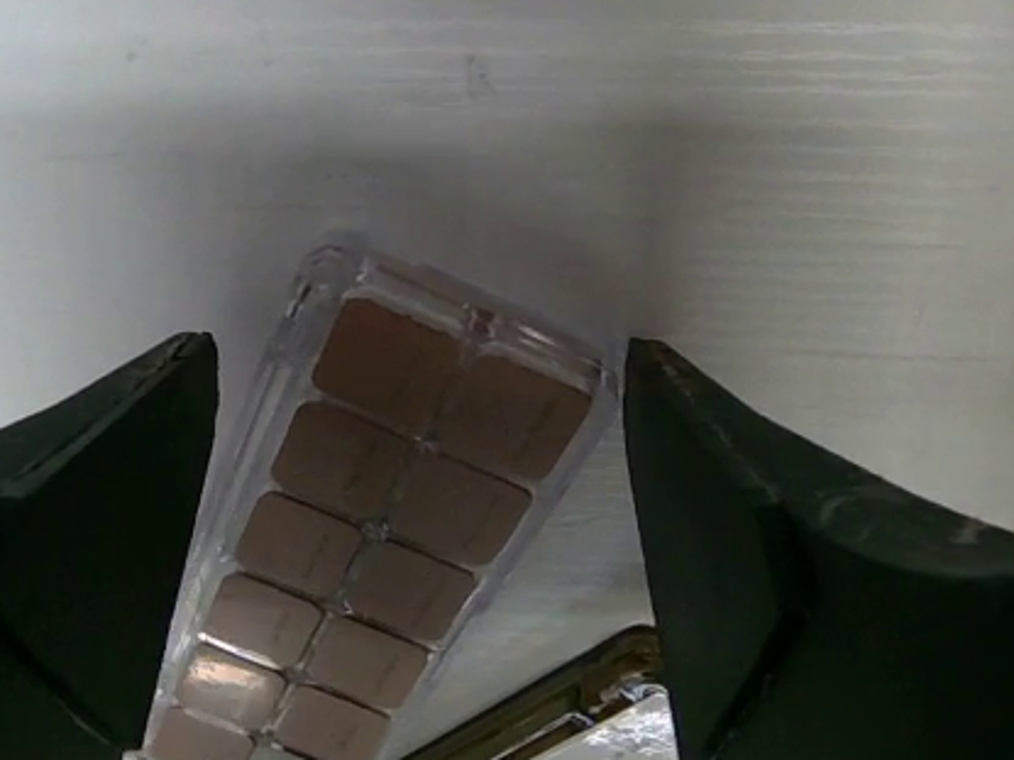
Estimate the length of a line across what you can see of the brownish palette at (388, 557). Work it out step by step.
Actual size ~ 4.4 cm
Edges: (239, 501), (486, 594)
Apparent size = sqrt((486 - 239)**2 + (594 - 501)**2) = 264 px
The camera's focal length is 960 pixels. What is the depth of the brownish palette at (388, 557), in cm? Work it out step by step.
Distance from the camera = focal length * actual size / apparent size = 960 * 4.4 / 264 = 16.0 cm
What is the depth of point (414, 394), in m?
0.14
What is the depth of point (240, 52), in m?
0.13
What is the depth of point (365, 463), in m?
0.15
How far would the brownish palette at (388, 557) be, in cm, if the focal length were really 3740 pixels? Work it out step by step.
Distance from the camera = focal length * actual size / apparent size = 3740 * 4.4 / 264 = 62.3 cm
